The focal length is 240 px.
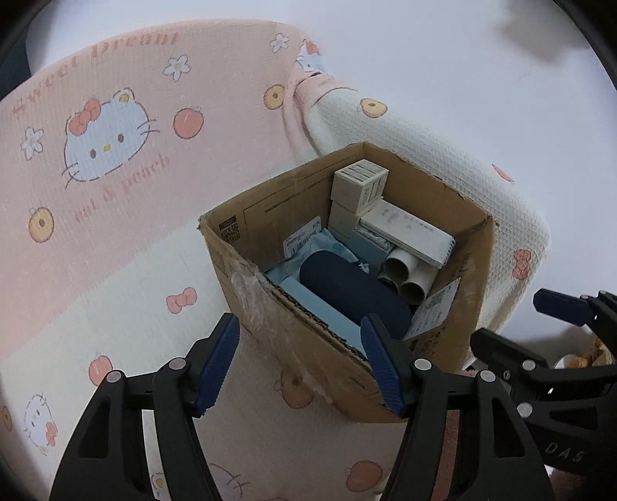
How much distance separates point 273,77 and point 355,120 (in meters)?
0.241

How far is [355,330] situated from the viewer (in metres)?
0.256

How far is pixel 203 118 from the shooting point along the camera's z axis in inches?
15.32

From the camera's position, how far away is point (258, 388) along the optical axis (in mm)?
281

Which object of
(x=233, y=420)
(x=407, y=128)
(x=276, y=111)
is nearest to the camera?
(x=233, y=420)

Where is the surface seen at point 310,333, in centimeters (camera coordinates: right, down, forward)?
(0.3, 5.0, 14.8)

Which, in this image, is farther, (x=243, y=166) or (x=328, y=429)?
(x=243, y=166)

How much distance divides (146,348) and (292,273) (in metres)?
0.258

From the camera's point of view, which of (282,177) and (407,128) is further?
(407,128)

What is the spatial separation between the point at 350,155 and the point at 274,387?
1.159ft

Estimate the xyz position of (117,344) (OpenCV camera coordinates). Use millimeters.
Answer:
(-306, 143, 273)

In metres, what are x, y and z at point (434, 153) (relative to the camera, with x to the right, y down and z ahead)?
(0.213, -0.170, 0.327)

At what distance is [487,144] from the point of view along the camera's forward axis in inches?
12.91

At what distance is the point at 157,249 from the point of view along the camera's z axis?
395 millimetres

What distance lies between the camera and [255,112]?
1.496ft

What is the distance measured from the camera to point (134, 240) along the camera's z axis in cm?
37.0

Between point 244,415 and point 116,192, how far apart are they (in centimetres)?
42.9

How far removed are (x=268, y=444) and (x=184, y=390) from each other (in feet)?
0.862

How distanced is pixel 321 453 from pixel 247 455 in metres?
0.097

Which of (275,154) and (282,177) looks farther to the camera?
(275,154)

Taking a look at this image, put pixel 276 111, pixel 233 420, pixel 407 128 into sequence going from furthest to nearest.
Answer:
1. pixel 276 111
2. pixel 407 128
3. pixel 233 420

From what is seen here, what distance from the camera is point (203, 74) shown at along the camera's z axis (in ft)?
1.118

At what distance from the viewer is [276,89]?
0.458 metres
